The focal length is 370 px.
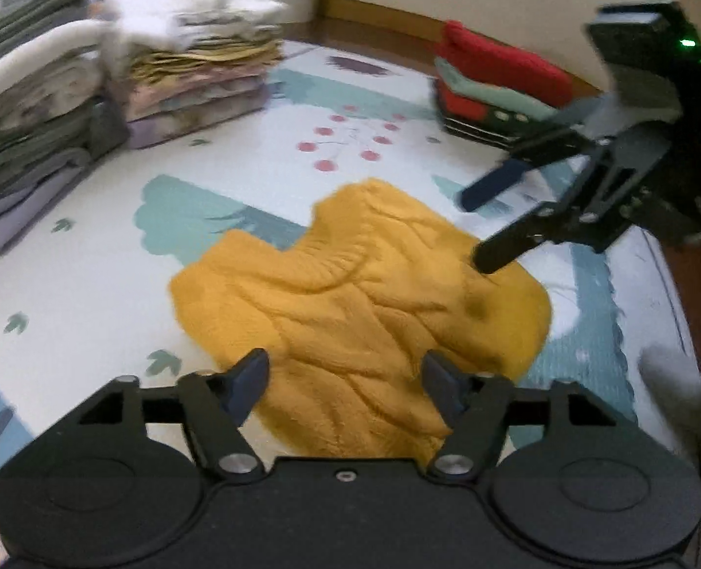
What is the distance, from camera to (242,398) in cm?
10.7

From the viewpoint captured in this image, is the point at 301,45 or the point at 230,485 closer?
the point at 230,485

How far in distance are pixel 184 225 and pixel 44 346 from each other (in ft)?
0.55

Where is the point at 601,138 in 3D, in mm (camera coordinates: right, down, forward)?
(159, -91, 175)

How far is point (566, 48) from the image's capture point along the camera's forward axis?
100.8 cm

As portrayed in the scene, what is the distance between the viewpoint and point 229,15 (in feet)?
1.08

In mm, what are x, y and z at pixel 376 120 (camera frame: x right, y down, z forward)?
(40, -249, 512)

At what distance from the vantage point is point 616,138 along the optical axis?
0.16m

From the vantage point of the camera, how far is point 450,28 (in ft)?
1.55

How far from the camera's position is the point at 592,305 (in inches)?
12.95

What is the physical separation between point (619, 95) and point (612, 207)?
0.11 metres

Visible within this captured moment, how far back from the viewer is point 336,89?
57.9 cm

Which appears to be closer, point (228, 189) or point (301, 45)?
point (228, 189)

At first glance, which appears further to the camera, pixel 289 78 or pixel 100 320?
pixel 289 78

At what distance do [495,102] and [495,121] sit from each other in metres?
0.03

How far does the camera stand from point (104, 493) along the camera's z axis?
0.04 metres

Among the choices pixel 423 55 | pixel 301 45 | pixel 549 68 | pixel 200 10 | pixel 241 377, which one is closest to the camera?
pixel 241 377

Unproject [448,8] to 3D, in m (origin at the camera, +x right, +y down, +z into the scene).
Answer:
(0.392, -1.082, 1.086)

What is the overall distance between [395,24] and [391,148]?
3.828 ft

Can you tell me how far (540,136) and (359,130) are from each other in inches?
11.95

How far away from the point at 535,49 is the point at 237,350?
5.030 feet

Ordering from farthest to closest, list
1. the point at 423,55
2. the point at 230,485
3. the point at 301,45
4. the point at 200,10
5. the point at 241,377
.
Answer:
the point at 423,55 → the point at 301,45 → the point at 200,10 → the point at 241,377 → the point at 230,485

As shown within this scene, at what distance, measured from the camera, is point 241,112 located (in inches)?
17.61
